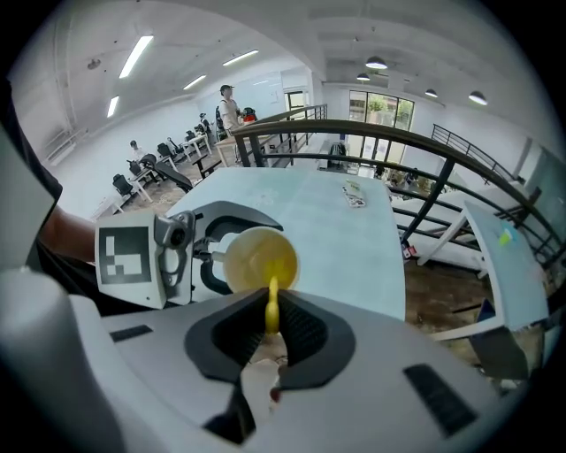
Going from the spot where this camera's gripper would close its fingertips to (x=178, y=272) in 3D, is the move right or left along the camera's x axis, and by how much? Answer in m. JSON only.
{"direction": "left", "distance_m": 0.097}

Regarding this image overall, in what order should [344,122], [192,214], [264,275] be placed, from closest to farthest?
[192,214], [264,275], [344,122]

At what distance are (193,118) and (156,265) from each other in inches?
298.04

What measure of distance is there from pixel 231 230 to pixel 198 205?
26.61 inches

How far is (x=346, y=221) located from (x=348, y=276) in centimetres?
21.5

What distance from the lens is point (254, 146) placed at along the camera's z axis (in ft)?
3.161

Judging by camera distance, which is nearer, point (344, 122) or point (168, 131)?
point (344, 122)

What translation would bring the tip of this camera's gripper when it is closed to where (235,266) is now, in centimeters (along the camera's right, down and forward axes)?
(-4.1, -0.5, 4.5)

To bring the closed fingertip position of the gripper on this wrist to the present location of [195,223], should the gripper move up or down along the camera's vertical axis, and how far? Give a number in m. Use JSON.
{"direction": "up", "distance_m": 0.056}

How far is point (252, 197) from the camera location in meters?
0.667

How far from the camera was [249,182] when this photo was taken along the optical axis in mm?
777

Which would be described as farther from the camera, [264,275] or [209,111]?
[209,111]

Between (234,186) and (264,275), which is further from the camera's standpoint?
(234,186)

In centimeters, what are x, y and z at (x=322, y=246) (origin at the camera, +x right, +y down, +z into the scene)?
(15.3, 6.7, 42.4)

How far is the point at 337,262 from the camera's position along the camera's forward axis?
378 millimetres

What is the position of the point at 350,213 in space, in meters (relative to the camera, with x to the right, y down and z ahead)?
(0.301, -0.051, 0.494)

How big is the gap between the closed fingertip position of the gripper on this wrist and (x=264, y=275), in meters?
0.054

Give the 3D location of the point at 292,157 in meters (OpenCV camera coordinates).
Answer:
(0.123, -0.518, 0.929)

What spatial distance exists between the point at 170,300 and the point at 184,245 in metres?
0.065

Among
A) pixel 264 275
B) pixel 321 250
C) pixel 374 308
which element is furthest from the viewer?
pixel 321 250

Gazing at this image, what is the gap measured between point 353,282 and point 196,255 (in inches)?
15.08

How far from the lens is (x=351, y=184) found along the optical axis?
0.545 metres

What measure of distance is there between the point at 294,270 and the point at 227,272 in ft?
0.249

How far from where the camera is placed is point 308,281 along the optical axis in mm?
357

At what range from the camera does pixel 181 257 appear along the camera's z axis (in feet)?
0.407

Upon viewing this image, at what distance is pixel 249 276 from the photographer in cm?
15.9

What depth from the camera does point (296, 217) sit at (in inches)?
20.83
